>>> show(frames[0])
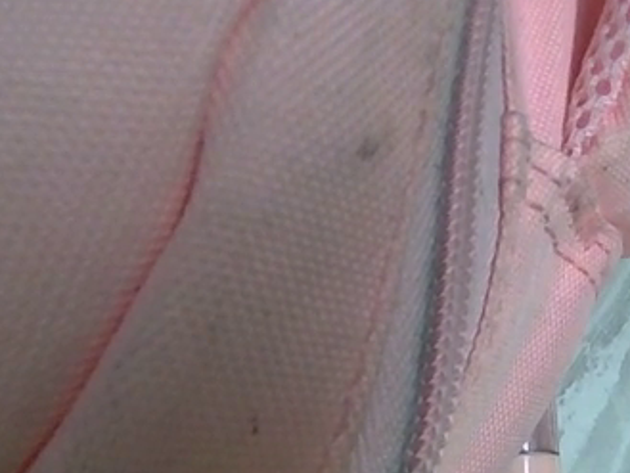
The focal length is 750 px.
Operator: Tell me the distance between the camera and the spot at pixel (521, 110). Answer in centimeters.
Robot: 8.5
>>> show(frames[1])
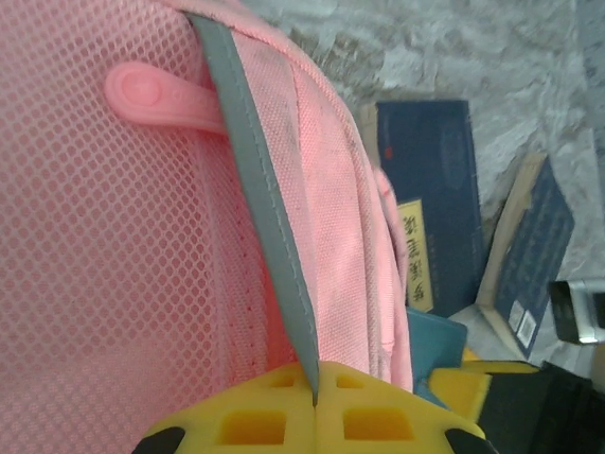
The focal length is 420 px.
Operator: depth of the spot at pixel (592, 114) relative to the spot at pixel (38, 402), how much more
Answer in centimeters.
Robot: 49.2
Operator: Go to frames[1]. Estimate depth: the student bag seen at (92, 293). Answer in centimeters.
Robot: 11.2
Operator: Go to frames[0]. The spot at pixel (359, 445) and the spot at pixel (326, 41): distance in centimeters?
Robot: 3.3
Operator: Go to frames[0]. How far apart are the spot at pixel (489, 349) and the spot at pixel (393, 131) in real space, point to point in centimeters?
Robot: 2.6
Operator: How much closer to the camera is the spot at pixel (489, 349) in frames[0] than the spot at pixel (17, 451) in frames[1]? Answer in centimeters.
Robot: 2.0
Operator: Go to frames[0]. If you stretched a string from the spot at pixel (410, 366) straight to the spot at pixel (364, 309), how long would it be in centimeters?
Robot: 0.8
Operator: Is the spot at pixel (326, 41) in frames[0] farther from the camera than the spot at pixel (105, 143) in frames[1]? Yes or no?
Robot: no
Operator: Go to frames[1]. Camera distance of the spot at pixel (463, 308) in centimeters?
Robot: 37.2
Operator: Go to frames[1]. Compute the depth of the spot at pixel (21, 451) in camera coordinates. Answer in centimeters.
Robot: 9.7
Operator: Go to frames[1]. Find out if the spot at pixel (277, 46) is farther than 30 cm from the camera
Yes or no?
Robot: no
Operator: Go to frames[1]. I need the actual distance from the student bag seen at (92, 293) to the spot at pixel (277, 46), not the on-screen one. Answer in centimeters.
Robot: 9.1
